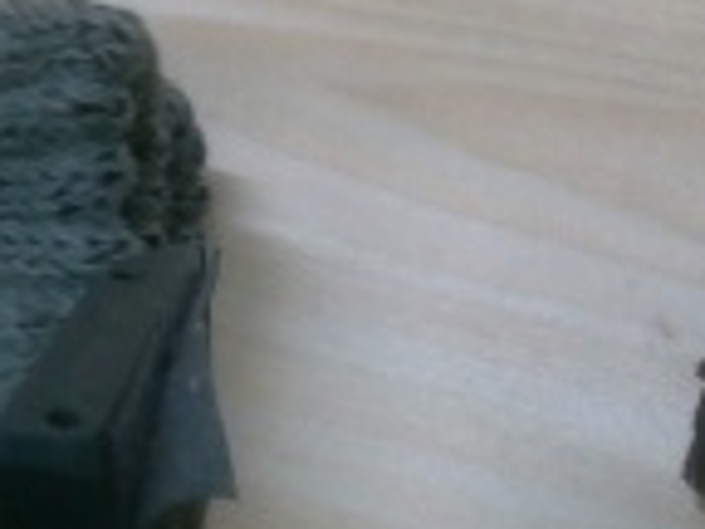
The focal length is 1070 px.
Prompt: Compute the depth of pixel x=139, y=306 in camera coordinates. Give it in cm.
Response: 9 centimeters

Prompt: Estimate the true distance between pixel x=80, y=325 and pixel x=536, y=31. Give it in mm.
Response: 106 millimeters

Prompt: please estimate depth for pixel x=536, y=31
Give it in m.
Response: 0.17 meters

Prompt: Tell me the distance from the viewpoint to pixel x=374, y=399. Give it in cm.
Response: 15 centimeters

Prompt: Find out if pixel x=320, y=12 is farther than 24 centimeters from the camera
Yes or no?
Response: No

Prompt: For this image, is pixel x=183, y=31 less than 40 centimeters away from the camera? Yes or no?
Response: Yes

